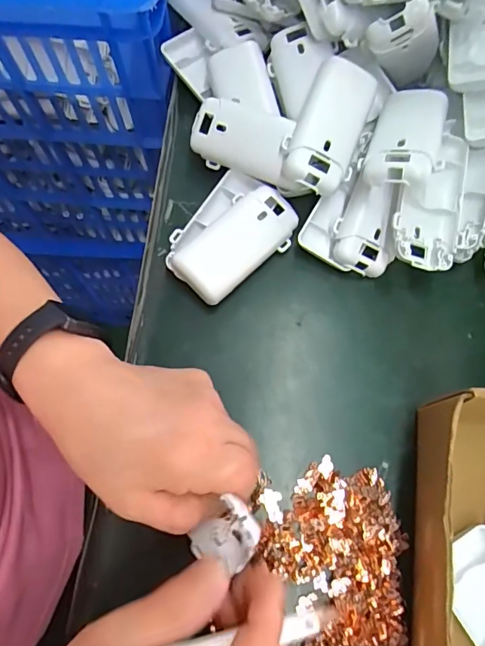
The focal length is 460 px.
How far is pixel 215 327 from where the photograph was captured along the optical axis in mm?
318

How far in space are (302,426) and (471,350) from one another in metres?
0.130

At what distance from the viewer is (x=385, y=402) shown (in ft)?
0.992

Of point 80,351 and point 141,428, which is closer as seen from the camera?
point 141,428

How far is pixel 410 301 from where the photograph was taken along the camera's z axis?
326mm

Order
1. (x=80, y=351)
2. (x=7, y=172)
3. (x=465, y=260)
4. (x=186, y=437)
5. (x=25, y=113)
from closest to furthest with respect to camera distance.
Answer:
(x=186, y=437)
(x=80, y=351)
(x=465, y=260)
(x=25, y=113)
(x=7, y=172)

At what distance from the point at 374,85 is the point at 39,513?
402 millimetres

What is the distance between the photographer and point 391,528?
0.277 metres

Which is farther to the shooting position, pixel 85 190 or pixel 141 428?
pixel 85 190

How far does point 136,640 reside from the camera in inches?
7.63

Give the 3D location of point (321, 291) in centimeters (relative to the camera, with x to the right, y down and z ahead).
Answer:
(5.6, -2.2, 32.4)

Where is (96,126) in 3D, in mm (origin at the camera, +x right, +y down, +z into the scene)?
(-148, -199, 463)

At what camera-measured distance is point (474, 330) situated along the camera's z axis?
1.050ft

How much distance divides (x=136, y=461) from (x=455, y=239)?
0.241 metres

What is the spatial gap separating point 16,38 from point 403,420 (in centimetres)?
41.4

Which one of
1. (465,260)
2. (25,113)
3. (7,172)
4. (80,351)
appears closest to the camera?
(80,351)

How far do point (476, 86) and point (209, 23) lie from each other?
21.1 cm

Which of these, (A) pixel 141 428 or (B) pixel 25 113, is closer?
(A) pixel 141 428

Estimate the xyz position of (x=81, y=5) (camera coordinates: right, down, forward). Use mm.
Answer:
(-114, -224, 323)

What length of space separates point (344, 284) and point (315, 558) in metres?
0.179

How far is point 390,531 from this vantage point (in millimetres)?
277

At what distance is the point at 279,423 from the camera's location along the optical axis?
0.976 feet

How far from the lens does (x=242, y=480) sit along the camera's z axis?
229 mm
